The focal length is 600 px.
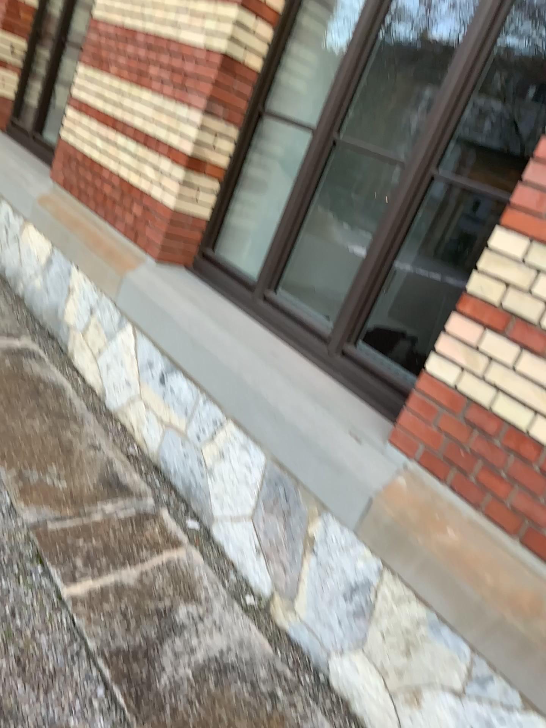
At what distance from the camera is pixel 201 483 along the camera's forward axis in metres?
2.69

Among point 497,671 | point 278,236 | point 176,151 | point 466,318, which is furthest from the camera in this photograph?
point 176,151

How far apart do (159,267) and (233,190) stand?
598 mm

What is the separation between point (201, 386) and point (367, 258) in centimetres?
91

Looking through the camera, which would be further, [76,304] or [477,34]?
[76,304]

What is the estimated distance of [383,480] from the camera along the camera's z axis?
2039mm

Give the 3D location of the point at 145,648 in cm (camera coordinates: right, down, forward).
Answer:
(-41, 95, 197)

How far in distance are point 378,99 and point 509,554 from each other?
3808 mm

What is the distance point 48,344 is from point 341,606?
249cm

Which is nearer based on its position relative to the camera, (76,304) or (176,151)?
(176,151)

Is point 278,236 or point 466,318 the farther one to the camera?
point 278,236

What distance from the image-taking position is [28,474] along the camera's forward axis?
2518 millimetres

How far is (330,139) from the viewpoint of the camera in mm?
2713

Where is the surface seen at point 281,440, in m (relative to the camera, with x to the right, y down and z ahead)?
(0.04, 0.33, 2.34)

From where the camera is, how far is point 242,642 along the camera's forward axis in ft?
7.02

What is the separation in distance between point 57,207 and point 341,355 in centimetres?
248

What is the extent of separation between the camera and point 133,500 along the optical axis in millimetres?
2664

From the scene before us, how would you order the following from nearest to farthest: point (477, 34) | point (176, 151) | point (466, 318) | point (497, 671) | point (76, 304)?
point (497, 671), point (466, 318), point (477, 34), point (176, 151), point (76, 304)

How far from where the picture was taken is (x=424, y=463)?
2014mm

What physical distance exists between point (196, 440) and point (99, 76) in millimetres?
2511

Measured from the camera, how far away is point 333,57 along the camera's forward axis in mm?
3320

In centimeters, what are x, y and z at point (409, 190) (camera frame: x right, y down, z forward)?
(54, -65, 237)

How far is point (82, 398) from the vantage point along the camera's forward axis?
130 inches
